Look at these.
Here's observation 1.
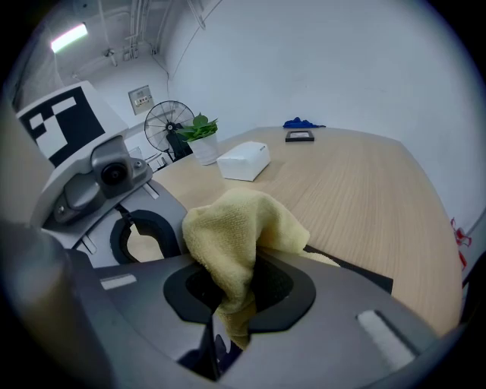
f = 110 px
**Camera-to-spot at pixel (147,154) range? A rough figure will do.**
2169 mm

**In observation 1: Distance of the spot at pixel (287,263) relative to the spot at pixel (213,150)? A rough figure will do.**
386 mm

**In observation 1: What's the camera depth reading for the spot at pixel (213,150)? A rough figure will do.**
376 mm

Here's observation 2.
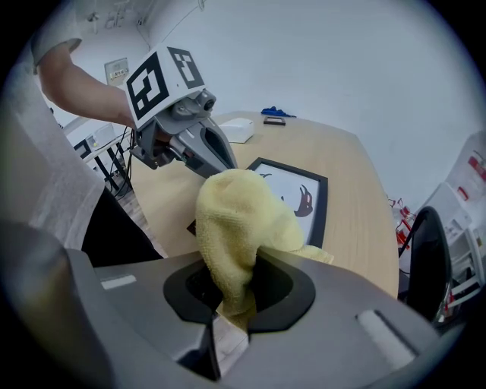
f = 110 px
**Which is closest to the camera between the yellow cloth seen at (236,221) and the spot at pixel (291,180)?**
the yellow cloth seen at (236,221)

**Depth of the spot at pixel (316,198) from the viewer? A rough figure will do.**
162 mm

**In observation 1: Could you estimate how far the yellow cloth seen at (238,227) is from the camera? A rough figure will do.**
77 mm

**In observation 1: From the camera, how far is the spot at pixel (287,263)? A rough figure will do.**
66 mm

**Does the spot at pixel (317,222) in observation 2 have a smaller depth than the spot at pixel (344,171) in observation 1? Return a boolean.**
true

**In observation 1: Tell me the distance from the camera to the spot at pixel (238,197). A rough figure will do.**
88 mm

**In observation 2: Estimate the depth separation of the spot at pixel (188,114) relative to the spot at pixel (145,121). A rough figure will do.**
25 mm

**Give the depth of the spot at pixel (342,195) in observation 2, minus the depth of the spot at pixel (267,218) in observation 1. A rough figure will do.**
82 mm

